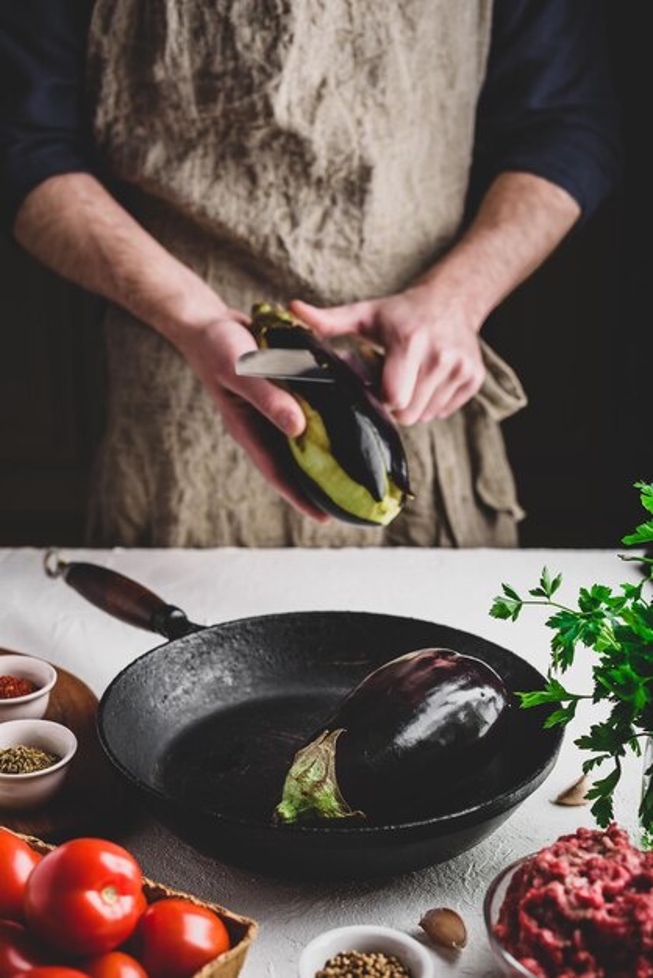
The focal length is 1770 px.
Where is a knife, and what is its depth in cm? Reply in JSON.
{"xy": [310, 366], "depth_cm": 130.7}
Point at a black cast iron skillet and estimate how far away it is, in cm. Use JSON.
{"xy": [258, 721], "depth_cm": 113.7}
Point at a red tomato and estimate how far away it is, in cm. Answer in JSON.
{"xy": [85, 897], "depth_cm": 86.9}
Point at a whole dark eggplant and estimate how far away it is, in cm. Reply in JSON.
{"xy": [399, 739], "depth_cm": 99.0}
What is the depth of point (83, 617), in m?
1.356
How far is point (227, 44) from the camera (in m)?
1.517
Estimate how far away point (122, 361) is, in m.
1.644
